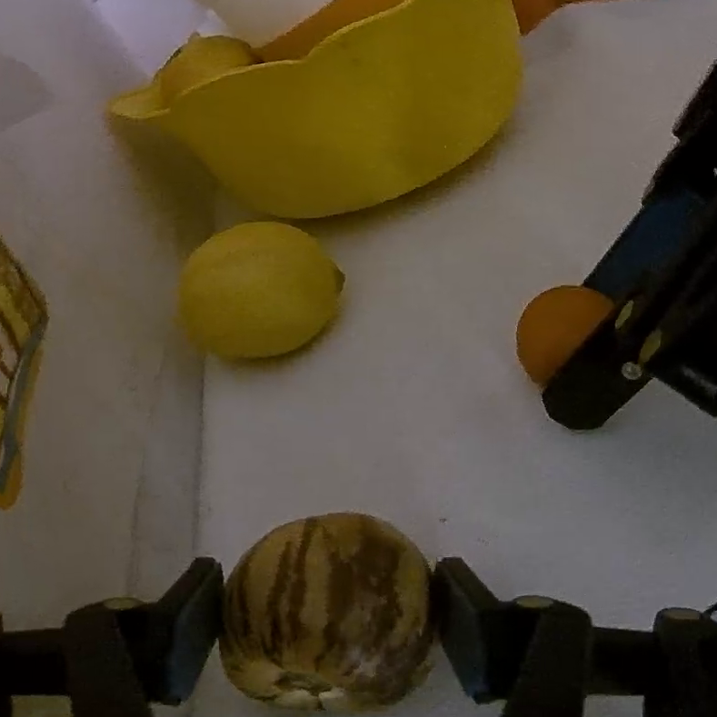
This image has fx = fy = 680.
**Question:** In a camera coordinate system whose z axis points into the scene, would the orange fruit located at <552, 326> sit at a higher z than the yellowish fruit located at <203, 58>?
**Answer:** No.

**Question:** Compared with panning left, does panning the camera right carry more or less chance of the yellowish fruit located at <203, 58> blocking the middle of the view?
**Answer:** Less.

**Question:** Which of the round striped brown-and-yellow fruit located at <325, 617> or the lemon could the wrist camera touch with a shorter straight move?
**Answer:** The round striped brown-and-yellow fruit.

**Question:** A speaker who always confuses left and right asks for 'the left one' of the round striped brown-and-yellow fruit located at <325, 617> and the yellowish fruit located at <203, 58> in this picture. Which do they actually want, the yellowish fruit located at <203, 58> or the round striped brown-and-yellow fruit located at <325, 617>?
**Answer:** The round striped brown-and-yellow fruit.

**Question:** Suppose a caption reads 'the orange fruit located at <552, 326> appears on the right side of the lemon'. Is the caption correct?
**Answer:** Yes.

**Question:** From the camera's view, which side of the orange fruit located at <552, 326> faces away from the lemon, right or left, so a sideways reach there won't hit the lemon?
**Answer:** Right.

